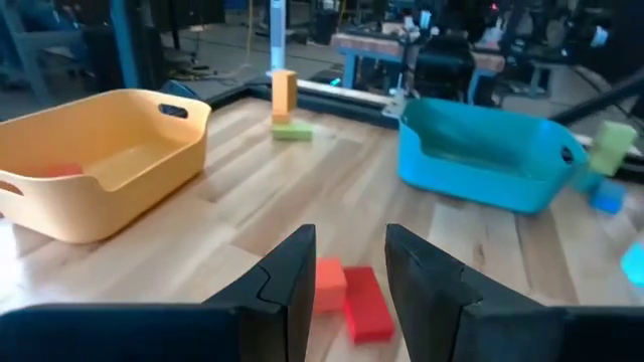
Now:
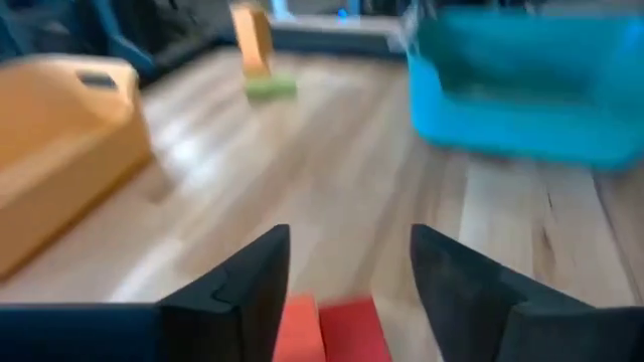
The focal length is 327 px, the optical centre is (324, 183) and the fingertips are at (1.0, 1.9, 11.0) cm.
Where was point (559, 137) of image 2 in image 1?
[495, 189]
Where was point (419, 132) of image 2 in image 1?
[402, 177]
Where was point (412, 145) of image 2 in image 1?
[396, 185]
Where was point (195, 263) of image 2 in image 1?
[247, 242]
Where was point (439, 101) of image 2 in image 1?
[419, 157]
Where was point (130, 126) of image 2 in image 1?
[197, 144]
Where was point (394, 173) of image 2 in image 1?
[384, 202]
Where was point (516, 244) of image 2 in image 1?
[463, 255]
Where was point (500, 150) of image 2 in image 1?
[457, 196]
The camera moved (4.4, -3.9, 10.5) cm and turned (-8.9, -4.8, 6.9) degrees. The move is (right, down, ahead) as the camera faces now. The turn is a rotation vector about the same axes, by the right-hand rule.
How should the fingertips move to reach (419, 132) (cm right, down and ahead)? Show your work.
Same point in image 1: (402, 177)
Lens distortion: small
Without the rotation = (402, 177) rotated by (8.9, 4.8, -6.9) degrees = (429, 113)
Parallax in y = 113 - 132 = -19 px
Pixels from centre = 113 - 183 = -70 px
Depth = (focal length · move down - pixels from centre · move ahead) / parallax = (327 · (-3.9) - (-70) · 10.5) / (-19) = (-1275.3 - (-735)) / (-19) = -540.3 / (-19) = 28.4 cm
Right of the camera = (x - centre x) · depth / focal length = (419 - 324) · 28.4 / 327 = 8.3 cm
Down from the camera = (y - centre y) · depth / focal length = (132 - 183) · 28.4 / 327 = -4.4 cm
From the fingertips = (right, down, depth) - fingertips = (8.3, -4.4, 28.4) - (1.0, 1.9, 11.0) = (7.3, -6.3, 17.4) cm
Between the fingers? no
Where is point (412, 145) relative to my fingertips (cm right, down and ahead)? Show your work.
Same point in image 1: (396, 185)
Lens distortion: small
Without the rotation = (396, 185) rotated by (8.9, 4.8, -6.9) degrees = (423, 123)
Parallax in y = 123 - 145 = -22 px
Pixels from centre = 123 - 183 = -60 px
Depth = (focal length · move down - pixels from centre · move ahead) / parallax = (327 · (-3.9) - (-60) · 10.5) / (-22) = (-1275.3 - (-630)) / (-22) = -645.3 / (-22) = 29.3 cm
Right of the camera = (x - centre x) · depth / focal length = (412 - 324) · 29.3 / 327 = 7.9 cm
Down from the camera = (y - centre y) · depth / focal length = (145 - 183) · 29.3 / 327 = -3.4 cm
From the fingertips = (right, down, depth) - fingertips = (7.9, -3.4, 29.3) - (1.0, 1.9, 11.0) = (6.9, -5.3, 18.3) cm
Between the fingers? no
